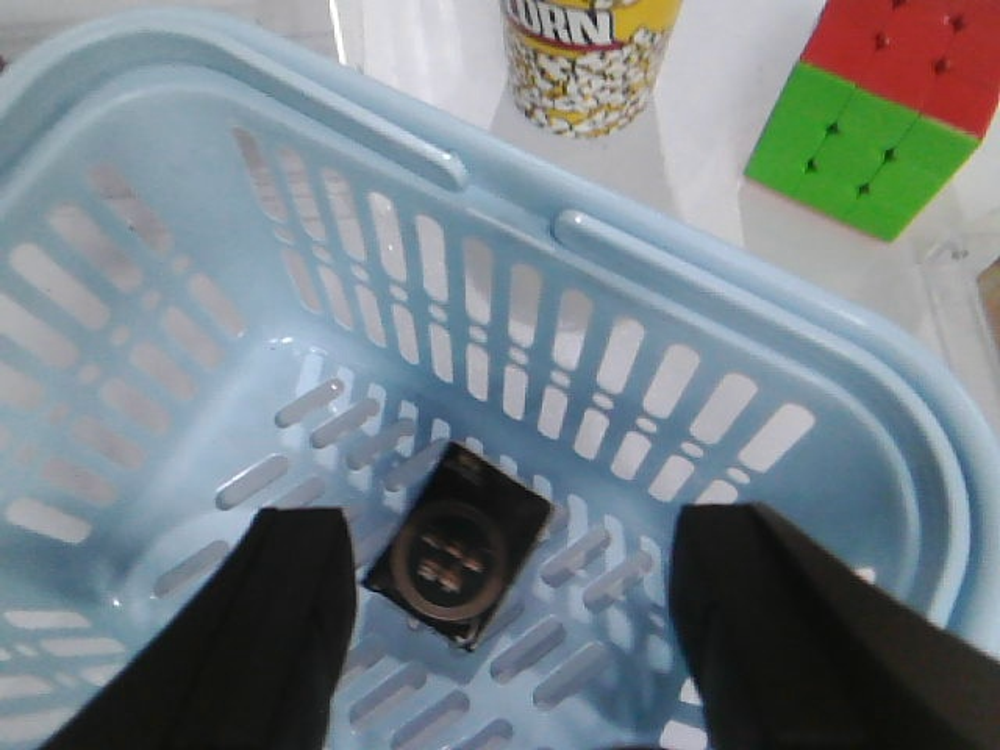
### Is the round logo small enough across to fit a 0.1 meters opening? Yes or no?
yes

### What's the camera depth reading for the round logo?
0.340 meters

### Distance of the popcorn cup from the lens?
0.384 meters

